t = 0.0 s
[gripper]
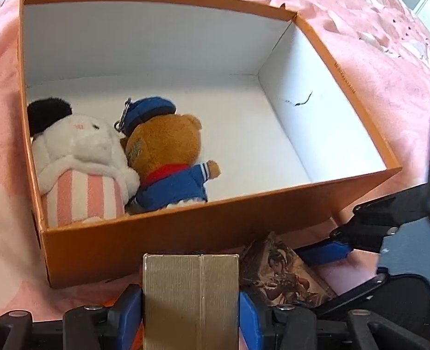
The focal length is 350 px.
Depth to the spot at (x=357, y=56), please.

43.6 centimeters.

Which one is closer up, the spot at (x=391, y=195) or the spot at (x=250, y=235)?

The spot at (x=391, y=195).

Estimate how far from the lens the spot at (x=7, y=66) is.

29.4 centimeters.

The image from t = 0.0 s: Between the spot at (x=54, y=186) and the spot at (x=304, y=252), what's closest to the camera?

The spot at (x=54, y=186).

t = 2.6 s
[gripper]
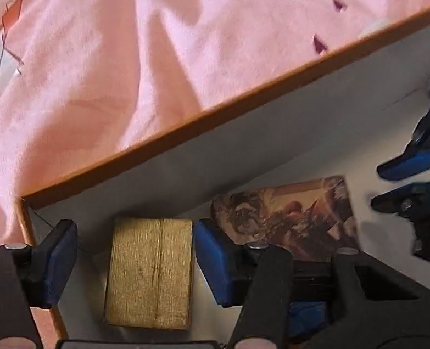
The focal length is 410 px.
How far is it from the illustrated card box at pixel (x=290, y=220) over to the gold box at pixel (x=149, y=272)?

9.3 centimeters.

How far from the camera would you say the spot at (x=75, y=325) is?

15.2 centimeters.

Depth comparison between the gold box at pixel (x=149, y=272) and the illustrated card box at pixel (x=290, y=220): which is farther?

The illustrated card box.

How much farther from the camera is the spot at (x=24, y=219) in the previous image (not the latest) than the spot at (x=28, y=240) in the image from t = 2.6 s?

7.3 centimeters.

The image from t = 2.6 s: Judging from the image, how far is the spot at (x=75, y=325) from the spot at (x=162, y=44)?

21.1 centimeters.

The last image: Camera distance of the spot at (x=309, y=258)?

23.7 centimeters.

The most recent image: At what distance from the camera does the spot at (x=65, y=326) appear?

14.0 centimeters.

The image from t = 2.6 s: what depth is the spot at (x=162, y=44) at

29.0 centimeters.

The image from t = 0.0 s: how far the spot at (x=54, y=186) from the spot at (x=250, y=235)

15.7 centimeters.

